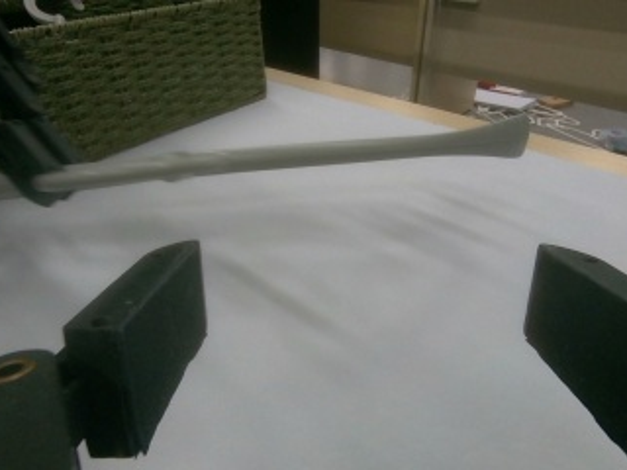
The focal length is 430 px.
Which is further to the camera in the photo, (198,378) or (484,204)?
(484,204)

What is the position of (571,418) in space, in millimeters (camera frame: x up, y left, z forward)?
(-84, -118, 189)

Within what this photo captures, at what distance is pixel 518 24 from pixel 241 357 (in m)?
1.394

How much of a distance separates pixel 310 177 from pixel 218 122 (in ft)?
0.541

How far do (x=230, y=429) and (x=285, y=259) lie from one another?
121mm

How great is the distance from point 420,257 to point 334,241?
0.200 ft

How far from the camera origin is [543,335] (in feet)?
0.302

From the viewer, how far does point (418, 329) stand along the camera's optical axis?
0.237 metres

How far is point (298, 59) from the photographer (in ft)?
4.059

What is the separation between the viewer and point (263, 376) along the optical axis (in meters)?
0.217

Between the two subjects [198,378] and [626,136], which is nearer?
[198,378]

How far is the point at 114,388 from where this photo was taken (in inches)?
2.66

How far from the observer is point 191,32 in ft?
1.420

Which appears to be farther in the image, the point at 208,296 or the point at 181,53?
the point at 181,53

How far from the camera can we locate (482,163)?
0.387 meters

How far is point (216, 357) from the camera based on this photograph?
8.98 inches

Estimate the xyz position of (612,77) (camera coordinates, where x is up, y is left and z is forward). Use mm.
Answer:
(462, -875, 1211)

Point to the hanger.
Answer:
(285, 155)
